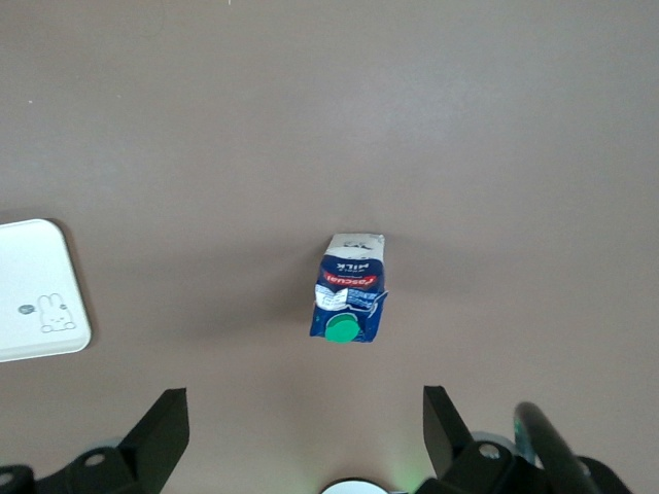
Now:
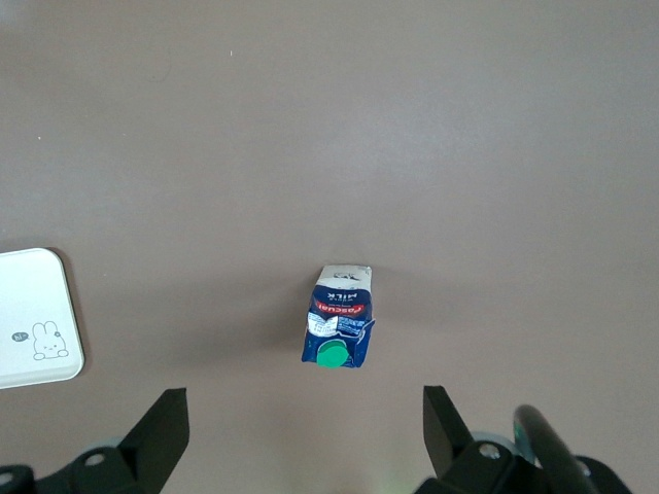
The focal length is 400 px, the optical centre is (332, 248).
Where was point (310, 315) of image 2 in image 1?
[318, 287]
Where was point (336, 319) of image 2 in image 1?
[345, 292]
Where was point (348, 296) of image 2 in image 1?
[359, 267]
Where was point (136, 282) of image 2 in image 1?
[139, 253]
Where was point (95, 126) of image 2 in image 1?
[87, 87]
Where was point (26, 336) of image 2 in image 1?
[32, 308]
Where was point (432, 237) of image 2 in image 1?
[450, 202]
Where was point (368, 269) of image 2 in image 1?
[380, 237]
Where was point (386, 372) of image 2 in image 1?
[400, 344]
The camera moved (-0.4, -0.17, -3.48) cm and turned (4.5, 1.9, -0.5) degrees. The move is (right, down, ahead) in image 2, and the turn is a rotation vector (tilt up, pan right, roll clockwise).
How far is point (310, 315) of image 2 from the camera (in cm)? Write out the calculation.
Same point in image 1: (318, 287)
Lens distortion: small
Corrected for the turn = (318, 287) rotated by (-4.5, -1.9, 0.5) degrees = (304, 319)
Disparity in x = 304 − 310 = -6 px, too small to triangulate
Depth by eye ≈ 42.9 cm
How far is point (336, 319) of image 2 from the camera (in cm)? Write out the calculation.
Same point in image 1: (345, 292)
Lens distortion: small
Corrected for the turn = (345, 292) rotated by (-4.5, -1.9, 0.5) degrees = (331, 324)
Disparity in x = 331 − 336 = -5 px, too small to triangulate
Depth by eye ≈ 42.4 cm
